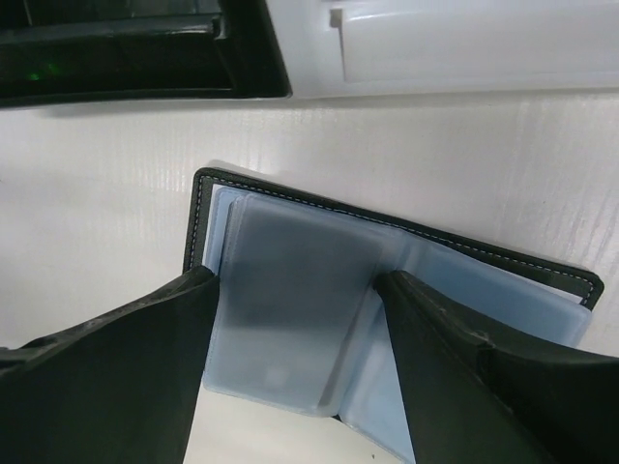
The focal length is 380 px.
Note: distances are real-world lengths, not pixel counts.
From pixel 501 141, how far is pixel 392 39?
0.06 metres

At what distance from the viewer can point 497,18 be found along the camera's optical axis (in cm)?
8.6

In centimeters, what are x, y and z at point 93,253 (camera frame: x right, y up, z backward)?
(-10.2, -1.2, -18.0)

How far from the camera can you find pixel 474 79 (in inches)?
4.00

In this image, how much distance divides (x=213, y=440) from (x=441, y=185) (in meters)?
0.18

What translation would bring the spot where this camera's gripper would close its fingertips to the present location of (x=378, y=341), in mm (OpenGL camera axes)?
(32, -28, -7)

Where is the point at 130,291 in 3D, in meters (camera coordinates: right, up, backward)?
(-0.086, -0.030, -0.183)

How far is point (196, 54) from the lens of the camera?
10.3 cm

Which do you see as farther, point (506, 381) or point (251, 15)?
point (251, 15)

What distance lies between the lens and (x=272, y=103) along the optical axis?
143mm

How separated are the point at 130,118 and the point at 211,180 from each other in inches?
1.65

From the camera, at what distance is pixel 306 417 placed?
0.619 feet

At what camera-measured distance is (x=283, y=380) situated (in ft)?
0.54

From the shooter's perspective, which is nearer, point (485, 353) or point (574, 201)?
point (485, 353)

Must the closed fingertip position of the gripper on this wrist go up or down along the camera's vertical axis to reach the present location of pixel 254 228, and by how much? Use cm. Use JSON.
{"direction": "up", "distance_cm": 1.9}

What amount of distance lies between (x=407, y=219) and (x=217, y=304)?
0.08 m

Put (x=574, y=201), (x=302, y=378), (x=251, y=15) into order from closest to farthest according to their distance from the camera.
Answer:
(x=251, y=15) → (x=574, y=201) → (x=302, y=378)

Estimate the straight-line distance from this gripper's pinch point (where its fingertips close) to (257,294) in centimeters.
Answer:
1.9

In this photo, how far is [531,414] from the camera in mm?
55

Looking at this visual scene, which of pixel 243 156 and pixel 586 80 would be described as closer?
pixel 586 80

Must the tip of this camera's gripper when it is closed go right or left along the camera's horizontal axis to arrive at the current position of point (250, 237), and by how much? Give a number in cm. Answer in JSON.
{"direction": "left", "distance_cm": 1.9}

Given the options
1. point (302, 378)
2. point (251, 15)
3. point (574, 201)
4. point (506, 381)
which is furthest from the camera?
point (302, 378)

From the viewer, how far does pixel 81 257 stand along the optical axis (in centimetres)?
18.2

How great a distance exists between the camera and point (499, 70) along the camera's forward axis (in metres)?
0.10

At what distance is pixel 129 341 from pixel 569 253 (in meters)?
0.15

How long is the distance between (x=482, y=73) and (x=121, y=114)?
135mm

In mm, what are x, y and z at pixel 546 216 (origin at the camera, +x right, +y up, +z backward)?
(88, 5, -138)
